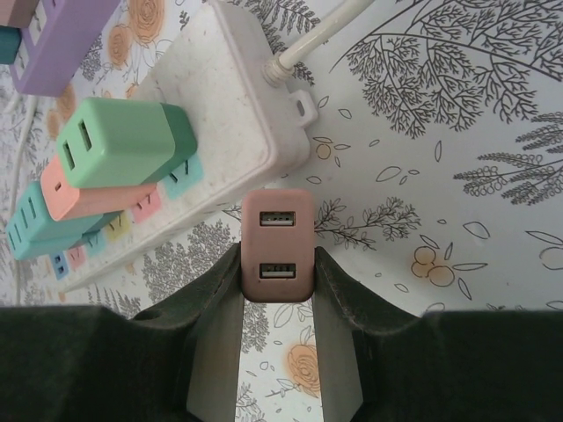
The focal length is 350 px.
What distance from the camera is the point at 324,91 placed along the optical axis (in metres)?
0.15

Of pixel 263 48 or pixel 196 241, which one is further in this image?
pixel 196 241

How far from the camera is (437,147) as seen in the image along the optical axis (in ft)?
0.42

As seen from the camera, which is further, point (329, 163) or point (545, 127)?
point (329, 163)

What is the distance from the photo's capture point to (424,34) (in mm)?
124

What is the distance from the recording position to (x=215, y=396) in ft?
0.23

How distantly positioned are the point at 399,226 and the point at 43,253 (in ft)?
0.76

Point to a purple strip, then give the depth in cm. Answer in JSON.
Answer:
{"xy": [53, 35], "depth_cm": 24.6}

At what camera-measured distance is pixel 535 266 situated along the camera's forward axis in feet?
0.38

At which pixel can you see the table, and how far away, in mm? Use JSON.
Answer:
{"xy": [457, 176], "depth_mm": 125}

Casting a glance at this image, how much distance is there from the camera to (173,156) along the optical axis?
15.4 centimetres

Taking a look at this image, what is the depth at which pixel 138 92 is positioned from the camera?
0.19 metres

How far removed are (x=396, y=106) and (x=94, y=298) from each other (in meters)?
0.34

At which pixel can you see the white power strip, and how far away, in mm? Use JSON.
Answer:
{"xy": [220, 105], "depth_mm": 149}

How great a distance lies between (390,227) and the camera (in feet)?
0.47

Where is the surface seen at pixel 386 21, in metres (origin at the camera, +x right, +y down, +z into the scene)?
(0.039, -0.072, 0.131)

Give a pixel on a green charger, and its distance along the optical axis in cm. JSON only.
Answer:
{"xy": [123, 141], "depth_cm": 13.0}

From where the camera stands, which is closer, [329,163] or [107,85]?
[329,163]

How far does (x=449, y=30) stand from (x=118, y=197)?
6.47 inches

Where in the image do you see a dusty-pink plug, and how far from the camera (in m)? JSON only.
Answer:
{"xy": [277, 244], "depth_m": 0.121}

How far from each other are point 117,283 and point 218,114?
227 mm

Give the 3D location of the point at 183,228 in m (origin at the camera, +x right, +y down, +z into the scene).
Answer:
(-0.061, 0.011, 0.212)

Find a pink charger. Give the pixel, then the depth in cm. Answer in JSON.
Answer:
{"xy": [75, 198], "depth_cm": 16.0}
